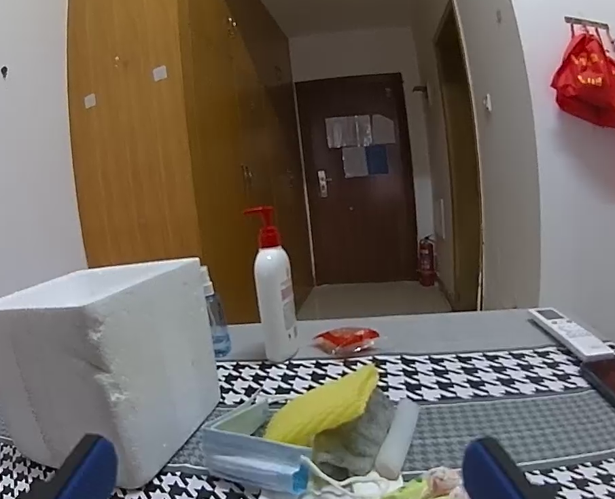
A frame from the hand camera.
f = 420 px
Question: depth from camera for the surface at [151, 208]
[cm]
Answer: 163.2

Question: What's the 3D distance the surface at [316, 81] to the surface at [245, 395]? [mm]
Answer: 3927

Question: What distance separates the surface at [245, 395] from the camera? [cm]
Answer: 44.5

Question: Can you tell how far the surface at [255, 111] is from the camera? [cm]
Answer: 256.5

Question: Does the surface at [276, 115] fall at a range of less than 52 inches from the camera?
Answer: No

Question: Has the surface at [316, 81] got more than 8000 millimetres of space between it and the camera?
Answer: No

